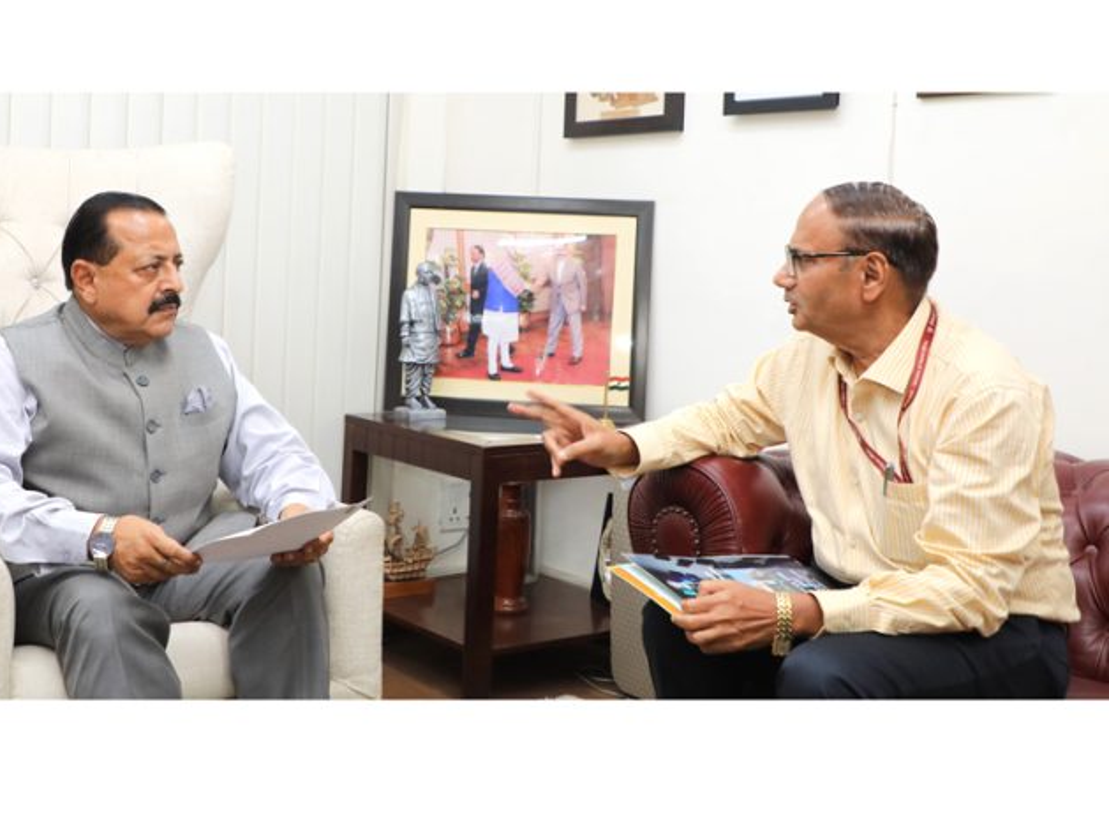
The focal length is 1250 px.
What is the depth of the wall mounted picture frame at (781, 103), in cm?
298.2
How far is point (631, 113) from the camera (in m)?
3.41
